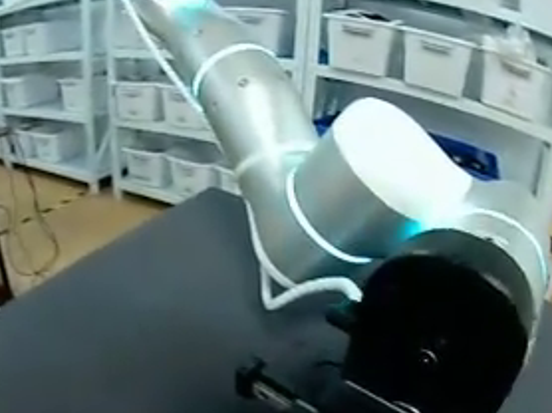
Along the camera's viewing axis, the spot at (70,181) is 2715 mm out.
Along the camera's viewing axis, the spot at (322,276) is 336 mm out.
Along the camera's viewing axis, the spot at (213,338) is 430 mm out.
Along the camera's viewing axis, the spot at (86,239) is 1993 mm out.
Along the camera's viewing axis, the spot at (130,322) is 436 mm out.
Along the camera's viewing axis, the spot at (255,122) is 391 mm out.
